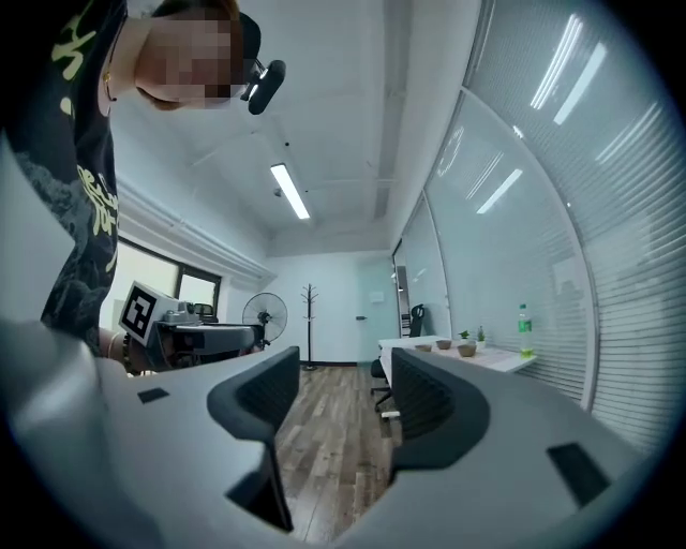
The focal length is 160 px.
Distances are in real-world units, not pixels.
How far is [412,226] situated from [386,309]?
1789 millimetres

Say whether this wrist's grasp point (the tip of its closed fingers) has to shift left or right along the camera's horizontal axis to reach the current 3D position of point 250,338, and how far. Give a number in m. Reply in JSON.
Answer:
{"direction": "left", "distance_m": 0.098}

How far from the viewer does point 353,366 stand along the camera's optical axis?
2967mm

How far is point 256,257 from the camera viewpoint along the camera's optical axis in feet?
11.573

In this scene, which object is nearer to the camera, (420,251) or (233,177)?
(420,251)

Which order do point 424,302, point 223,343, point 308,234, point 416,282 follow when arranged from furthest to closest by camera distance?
point 308,234, point 416,282, point 424,302, point 223,343

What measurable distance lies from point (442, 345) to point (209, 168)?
385.1 centimetres

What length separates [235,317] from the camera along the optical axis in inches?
109.56

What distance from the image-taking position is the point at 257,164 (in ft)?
7.290

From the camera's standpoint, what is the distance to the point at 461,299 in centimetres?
111.6

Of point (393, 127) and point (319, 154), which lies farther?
point (319, 154)

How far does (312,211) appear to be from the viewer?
11.848 ft

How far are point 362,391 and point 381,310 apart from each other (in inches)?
65.23

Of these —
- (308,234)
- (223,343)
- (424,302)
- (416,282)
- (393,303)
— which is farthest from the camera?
(308,234)

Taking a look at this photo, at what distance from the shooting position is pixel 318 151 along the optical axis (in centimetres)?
224.0

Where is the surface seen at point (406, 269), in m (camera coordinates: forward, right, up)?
(2.542, 1.017, -0.018)

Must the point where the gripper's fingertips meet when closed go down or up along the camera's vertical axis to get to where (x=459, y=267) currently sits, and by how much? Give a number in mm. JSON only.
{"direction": "up", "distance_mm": 61}

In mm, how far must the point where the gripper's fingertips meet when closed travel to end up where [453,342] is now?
1379

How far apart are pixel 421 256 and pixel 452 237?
0.726 meters

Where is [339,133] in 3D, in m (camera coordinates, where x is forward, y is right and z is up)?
(1.964, -0.077, 1.979)

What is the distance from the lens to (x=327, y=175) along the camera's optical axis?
2.733 m

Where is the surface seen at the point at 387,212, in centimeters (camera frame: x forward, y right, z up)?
(369.2, 102.9, 133.6)

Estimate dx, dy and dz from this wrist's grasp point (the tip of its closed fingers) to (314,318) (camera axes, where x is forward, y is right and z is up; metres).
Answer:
(3.163, -0.619, -1.005)

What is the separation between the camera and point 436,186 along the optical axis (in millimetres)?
1336

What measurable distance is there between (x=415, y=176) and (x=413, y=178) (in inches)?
2.94

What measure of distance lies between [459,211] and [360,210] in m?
2.969

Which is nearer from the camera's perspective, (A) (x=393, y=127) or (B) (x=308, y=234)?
(A) (x=393, y=127)
